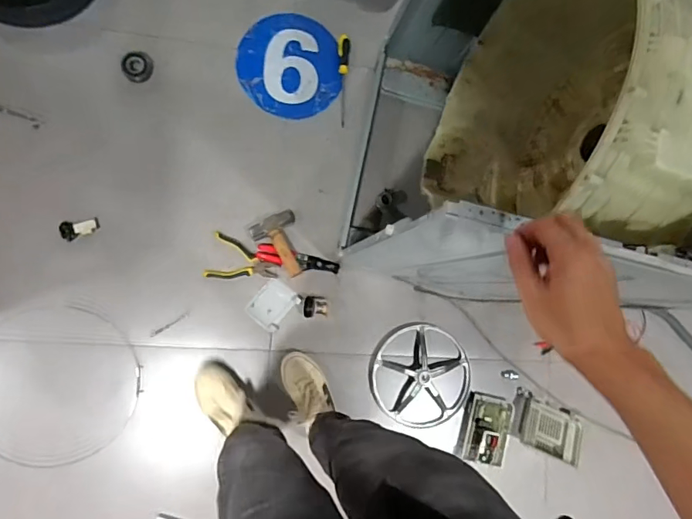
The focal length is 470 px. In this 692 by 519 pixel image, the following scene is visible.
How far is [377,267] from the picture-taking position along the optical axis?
4.088ft

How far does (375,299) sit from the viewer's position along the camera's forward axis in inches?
49.28

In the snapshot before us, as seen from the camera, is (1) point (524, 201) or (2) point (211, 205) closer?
(1) point (524, 201)

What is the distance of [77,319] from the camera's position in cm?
113.7

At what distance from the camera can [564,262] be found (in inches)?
14.31

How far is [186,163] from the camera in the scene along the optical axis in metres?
1.215

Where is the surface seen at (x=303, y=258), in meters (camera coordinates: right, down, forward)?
(-0.109, -0.003, 1.229)

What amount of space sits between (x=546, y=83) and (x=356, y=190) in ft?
1.642

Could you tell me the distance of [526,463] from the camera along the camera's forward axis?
1.284 m

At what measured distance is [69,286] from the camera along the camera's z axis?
3.688ft

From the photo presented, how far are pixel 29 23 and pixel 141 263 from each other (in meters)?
0.633

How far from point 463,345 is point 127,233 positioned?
92.2cm

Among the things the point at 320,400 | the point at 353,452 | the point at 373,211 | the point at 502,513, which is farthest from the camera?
the point at 373,211

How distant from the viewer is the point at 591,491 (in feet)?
4.108

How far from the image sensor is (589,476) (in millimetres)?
1249

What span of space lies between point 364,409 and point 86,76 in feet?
3.547

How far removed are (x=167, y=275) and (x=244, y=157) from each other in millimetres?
363

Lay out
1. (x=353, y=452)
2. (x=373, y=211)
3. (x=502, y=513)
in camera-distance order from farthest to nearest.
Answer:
(x=373, y=211)
(x=353, y=452)
(x=502, y=513)

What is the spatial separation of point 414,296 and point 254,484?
0.730m

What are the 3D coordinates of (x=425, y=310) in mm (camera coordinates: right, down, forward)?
(213, 138, 1272)

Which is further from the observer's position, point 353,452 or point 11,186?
point 11,186

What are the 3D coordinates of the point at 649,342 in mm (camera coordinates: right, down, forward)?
(908, 248, 1414)
